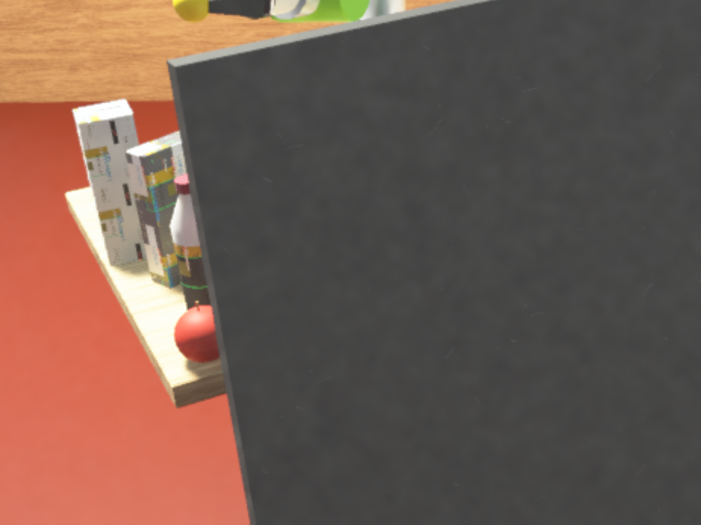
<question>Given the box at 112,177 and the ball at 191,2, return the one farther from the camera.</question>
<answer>the box</answer>
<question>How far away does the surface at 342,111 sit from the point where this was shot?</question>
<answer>66.1 centimeters</answer>
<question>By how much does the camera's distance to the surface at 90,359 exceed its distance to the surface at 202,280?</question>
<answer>144.0 centimeters</answer>
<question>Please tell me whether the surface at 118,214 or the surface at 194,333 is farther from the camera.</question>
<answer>the surface at 118,214</answer>
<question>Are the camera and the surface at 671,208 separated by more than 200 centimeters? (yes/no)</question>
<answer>no</answer>
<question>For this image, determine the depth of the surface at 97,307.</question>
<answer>284.3 centimeters</answer>
